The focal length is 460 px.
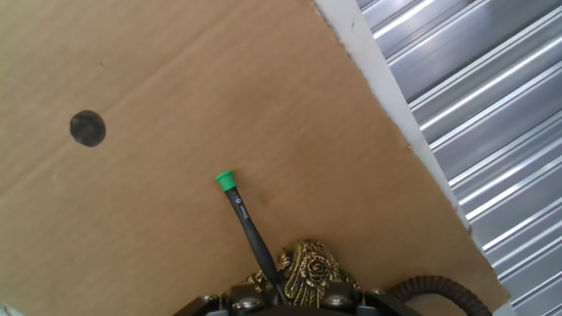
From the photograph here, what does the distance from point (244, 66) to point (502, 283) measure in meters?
0.311

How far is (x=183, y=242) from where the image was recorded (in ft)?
1.087

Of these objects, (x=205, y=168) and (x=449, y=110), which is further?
(x=449, y=110)

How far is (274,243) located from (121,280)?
11.2 cm

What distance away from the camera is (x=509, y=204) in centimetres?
38.3

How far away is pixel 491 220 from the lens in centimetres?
38.5

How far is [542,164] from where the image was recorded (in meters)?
0.372

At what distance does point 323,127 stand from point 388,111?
49 millimetres

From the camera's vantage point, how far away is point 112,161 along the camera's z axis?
30.1 centimetres

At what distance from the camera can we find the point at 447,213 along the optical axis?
1.203 ft

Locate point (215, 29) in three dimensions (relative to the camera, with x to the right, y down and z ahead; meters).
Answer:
(-0.039, -0.077, 0.280)

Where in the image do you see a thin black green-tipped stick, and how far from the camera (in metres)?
[243,218], 0.316 metres

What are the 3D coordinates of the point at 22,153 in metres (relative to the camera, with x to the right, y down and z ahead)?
(-0.157, -0.003, 0.289)

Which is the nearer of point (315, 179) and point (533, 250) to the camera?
point (315, 179)

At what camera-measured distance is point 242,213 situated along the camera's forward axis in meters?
0.315

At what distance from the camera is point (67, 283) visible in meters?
0.330

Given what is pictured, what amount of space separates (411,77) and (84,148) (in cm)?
22.3

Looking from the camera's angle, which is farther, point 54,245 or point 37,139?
point 54,245
